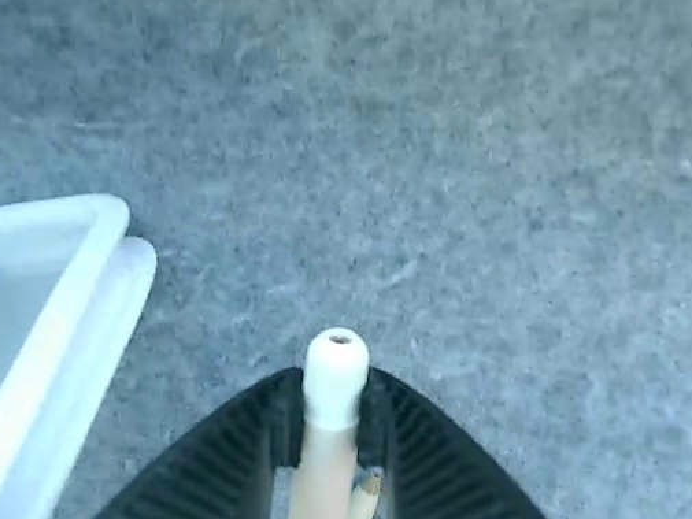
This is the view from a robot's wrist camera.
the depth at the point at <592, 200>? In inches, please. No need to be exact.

Around 7 inches.

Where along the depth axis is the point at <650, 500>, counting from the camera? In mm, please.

Maybe 194 millimeters.

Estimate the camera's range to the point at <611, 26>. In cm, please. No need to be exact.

The camera is 17 centimeters from the point at <611, 26>.

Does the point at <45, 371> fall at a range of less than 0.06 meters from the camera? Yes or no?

No.

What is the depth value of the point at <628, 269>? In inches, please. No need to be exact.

7 inches, roughly.

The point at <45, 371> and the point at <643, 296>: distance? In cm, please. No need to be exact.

The distance is about 16 centimeters.

